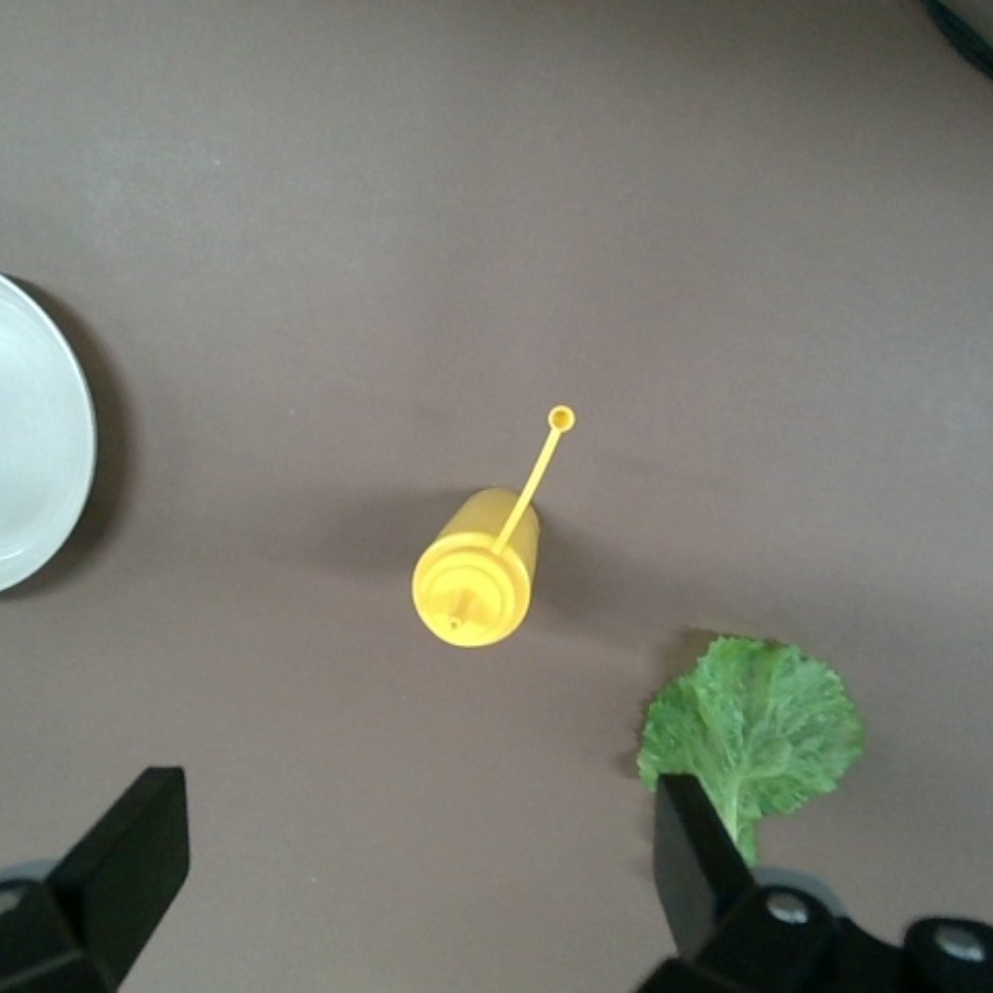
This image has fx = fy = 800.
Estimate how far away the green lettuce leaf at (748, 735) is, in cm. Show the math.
Physical span ≈ 9.9 cm
Endpoints: (687, 674), (809, 797)
Span in the image = √((809 − 687)² + (797 − 674)²) = 173 px
Depth = focal length × physical span / span in the image = 800 × 9.9 / 173 = 45.8 cm
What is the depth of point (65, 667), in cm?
49.6
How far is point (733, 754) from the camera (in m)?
0.442
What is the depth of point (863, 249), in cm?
41.6
